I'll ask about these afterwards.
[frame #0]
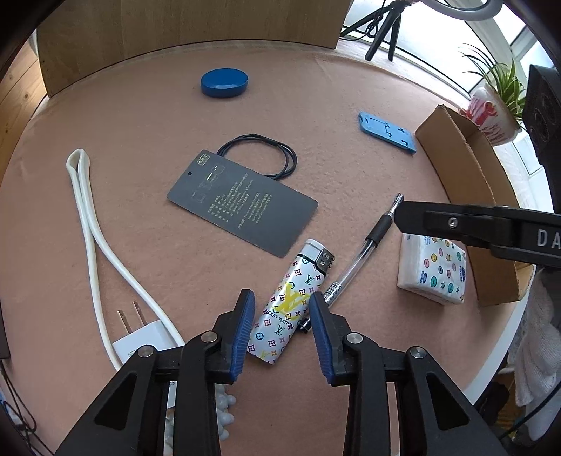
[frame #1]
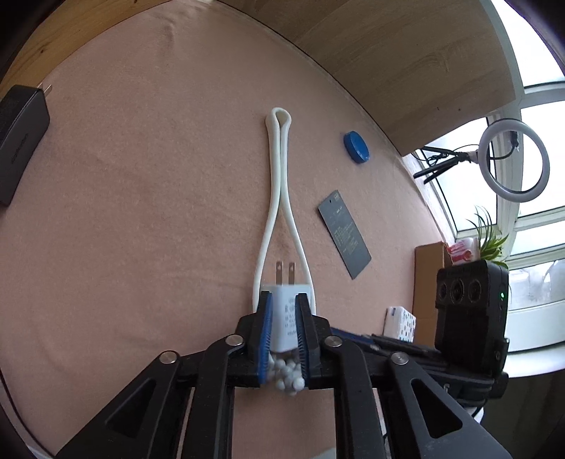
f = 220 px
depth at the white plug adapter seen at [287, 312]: 13cm
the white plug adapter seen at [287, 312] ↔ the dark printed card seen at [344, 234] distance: 13cm
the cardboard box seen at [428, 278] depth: 35cm
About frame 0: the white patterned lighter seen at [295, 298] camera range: 12cm
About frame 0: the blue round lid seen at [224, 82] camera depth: 17cm
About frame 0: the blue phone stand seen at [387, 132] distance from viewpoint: 21cm
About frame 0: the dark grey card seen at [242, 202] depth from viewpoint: 15cm
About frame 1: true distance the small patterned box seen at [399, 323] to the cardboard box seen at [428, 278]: 16cm
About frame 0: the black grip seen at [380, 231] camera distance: 16cm
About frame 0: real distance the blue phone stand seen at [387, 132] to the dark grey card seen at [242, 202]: 19cm
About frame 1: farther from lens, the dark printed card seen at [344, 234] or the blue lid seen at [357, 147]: the blue lid
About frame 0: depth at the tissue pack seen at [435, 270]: 14cm
